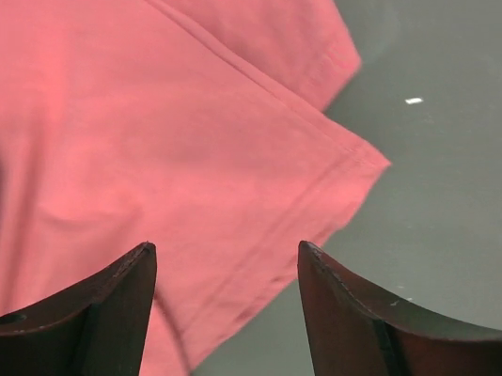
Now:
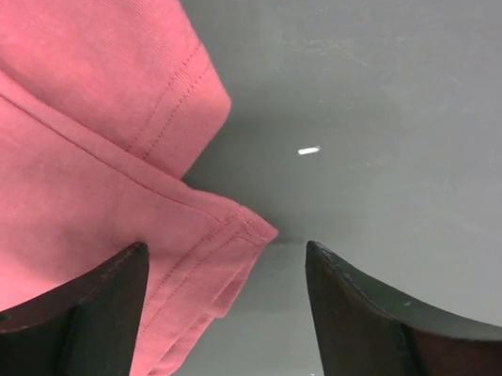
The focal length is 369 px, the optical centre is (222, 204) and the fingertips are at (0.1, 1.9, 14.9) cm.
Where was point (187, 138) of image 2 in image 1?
[329, 81]
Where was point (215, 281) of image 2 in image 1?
[340, 197]
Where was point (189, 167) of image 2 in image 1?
[329, 104]
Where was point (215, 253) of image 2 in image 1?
[340, 176]
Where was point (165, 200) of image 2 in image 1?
[311, 128]
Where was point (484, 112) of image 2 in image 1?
out of view
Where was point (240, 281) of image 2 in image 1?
[356, 202]
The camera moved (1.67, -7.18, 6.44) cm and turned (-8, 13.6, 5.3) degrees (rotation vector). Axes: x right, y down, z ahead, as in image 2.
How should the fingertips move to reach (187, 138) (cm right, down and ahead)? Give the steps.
Same point in image 1: (329, 81)
Lens distortion: small
With the camera's turn undone = (329, 81) rotated by (8, -13.6, -5.3) degrees = (228, 21)
Disparity in y = 21 - 138 = -117 px
Pixels from centre = 21 - 204 = -183 px
Depth = (focal length * move down - pixels from centre * move ahead) / disparity = (369 * (-7.18) - (-183) * 6.44) / (-117) = (-2649.42 - (-1178.52)) / (-117) = -1470.9 / (-117) = 12.6 cm
Right of the camera = (x - centre x) * depth / focal length = (187 - 222) * 12.6 / 369 = -1.2 cm
Down from the camera = (y - centre y) * depth / focal length = (138 - 204) * 12.6 / 369 = -2.3 cm
Offset = (right, down, depth) - fingertips = (-1.2, -2.3, 12.6) - (0.1, 1.9, 14.9) = (-1.3, -4.2, -2.3) cm
Would closing now pinch that exact spot? no
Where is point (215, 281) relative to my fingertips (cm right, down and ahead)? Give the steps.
Same point in image 1: (340, 197)
Lens distortion: small
With the camera's turn undone = (340, 197) rotated by (8, -13.6, -5.3) degrees = (246, 140)
Disparity in y = 140 - 281 = -141 px
Pixels from centre = 140 - 204 = -64 px
Depth = (focal length * move down - pixels from centre * move ahead) / disparity = (369 * (-7.18) - (-64) * 6.44) / (-141) = (-2649.42 - (-412.16)) / (-141) = -2237.26 / (-141) = 15.9 cm
Right of the camera = (x - centre x) * depth / focal length = (215 - 222) * 15.9 / 369 = -0.3 cm
Down from the camera = (y - centre y) * depth / focal length = (281 - 204) * 15.9 / 369 = 3.3 cm
Offset = (right, down, depth) - fingertips = (-0.3, 3.3, 15.9) - (0.1, 1.9, 14.9) = (-0.4, 1.4, 1.0) cm
Would closing now pinch that exact spot? maybe
